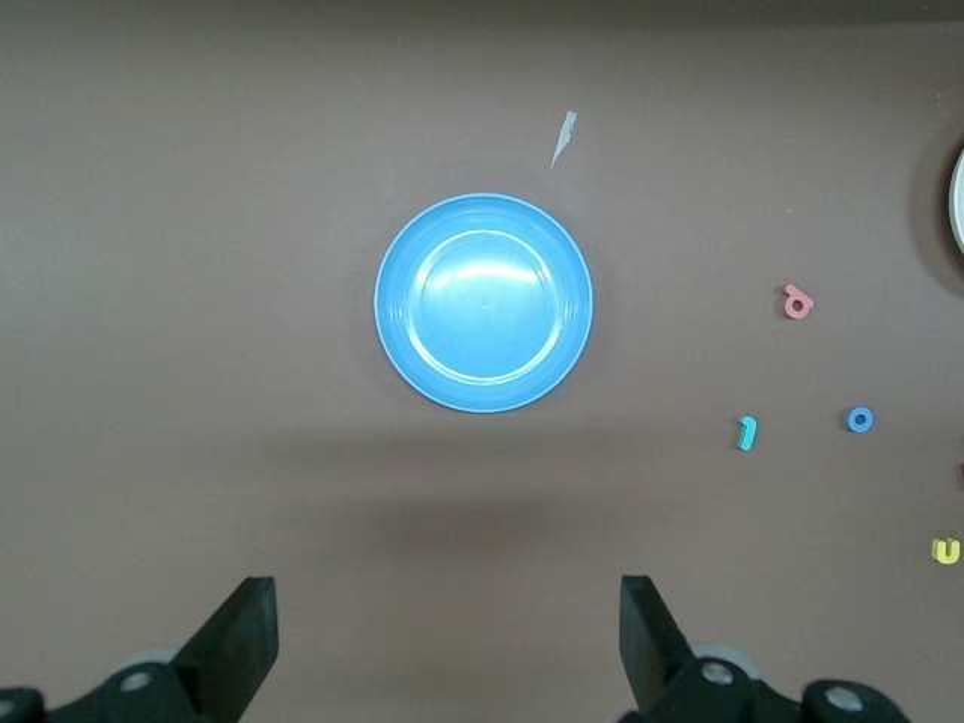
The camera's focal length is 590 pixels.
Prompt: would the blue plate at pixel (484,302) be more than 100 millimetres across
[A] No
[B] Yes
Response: [B] Yes

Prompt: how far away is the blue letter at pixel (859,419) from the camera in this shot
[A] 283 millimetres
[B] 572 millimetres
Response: [B] 572 millimetres

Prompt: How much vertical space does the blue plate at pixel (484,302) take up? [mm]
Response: 18 millimetres

